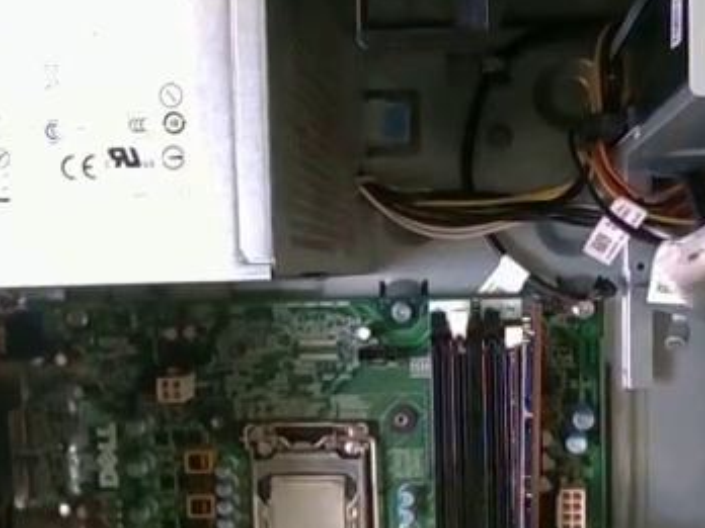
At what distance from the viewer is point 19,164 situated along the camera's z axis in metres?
0.192

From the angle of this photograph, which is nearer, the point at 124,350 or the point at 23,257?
the point at 23,257

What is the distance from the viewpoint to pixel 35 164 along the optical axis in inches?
7.52

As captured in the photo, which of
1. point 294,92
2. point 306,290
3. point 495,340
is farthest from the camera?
point 306,290

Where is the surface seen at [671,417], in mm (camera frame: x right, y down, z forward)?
(134, 64, 318)

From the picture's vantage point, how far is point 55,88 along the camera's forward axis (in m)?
0.190

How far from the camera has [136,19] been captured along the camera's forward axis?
0.614ft

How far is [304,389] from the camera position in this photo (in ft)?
1.075

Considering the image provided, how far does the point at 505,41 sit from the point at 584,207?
75mm

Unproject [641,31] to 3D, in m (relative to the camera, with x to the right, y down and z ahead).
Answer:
(0.082, -0.066, 0.223)

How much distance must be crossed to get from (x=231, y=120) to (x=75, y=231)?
0.043 metres

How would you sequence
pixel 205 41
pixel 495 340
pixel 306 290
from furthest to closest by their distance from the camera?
1. pixel 306 290
2. pixel 495 340
3. pixel 205 41

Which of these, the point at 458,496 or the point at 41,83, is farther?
the point at 458,496

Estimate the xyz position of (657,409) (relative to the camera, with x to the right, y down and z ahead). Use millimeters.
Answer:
(128, 61, 319)

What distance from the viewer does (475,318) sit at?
311 millimetres

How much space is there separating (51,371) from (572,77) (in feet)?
0.799

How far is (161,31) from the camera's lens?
0.186m

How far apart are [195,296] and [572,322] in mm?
153

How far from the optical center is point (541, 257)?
322mm

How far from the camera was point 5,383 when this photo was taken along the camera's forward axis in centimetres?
31.5

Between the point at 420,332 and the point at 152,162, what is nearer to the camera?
the point at 152,162

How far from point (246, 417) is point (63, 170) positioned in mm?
166

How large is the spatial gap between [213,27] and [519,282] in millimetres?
172
